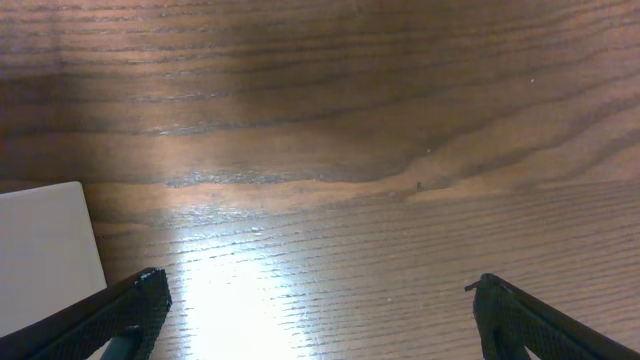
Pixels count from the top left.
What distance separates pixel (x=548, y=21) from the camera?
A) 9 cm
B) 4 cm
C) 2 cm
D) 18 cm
D
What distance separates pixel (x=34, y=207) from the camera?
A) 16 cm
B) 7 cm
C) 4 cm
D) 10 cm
A
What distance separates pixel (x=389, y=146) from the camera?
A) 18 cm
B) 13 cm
A
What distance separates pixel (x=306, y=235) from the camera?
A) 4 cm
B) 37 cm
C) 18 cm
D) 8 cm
C
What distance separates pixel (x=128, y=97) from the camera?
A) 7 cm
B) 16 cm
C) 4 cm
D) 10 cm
B
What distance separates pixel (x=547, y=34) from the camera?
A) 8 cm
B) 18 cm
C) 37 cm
B
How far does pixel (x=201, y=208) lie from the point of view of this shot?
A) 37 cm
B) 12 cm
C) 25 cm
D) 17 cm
D
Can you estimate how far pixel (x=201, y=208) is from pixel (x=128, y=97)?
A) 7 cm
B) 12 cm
A
